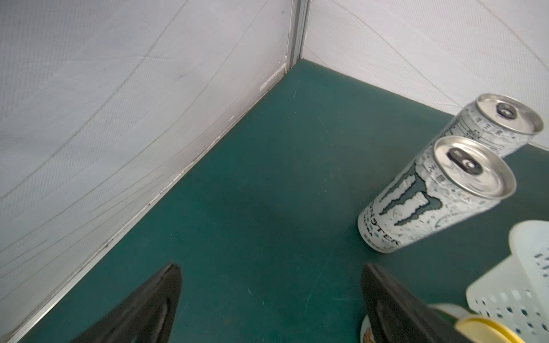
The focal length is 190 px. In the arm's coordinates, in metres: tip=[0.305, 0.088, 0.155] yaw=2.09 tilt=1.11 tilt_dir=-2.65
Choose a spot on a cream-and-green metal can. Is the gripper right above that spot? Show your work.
Cream-and-green metal can: at (458, 179)
Where the gripper would land: (265, 298)
Gap right in the picture ≈ 0.134 m
Gap up in the picture ≈ 0.057 m
Picture right, in the arm's axes = (cos(yaw), sin(yaw)) = (cos(2.09), sin(2.09)) = (-0.496, 0.868)
Picture up, in the arm's axes = (-sin(yaw), cos(yaw)) = (-0.868, -0.496)
Move = gap right × picture right + gap up × picture up = 0.134 × (-0.496, 0.868) + 0.057 × (-0.868, -0.496) = (-0.116, 0.088) m
Target = tip + move = (0.305, 0.088) + (-0.116, 0.088) = (0.189, 0.176) m
Length of the move = √((-0.116)² + 0.088²) = 0.146 m
Lined up (within 0.02 m)? 0.146 ≥ 0.02, so no
